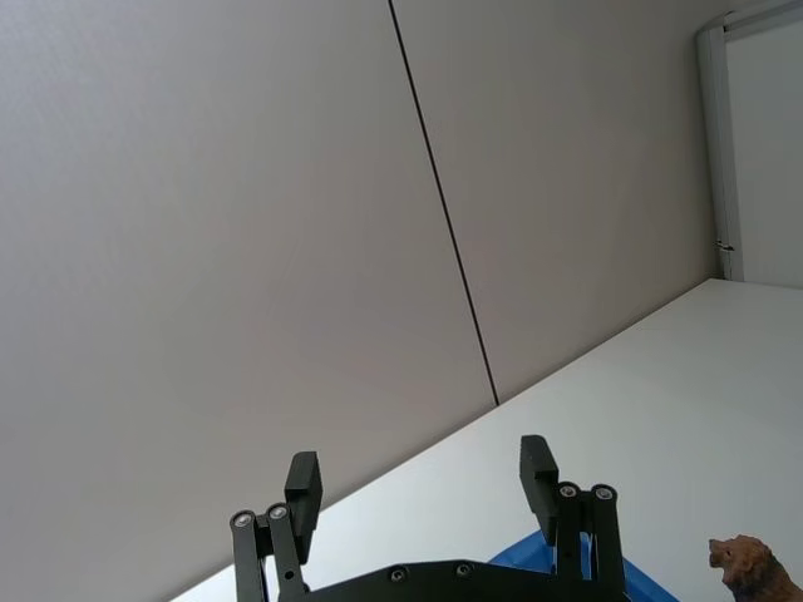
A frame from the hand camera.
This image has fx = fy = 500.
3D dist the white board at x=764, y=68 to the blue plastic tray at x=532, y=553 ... 63.6 centimetres
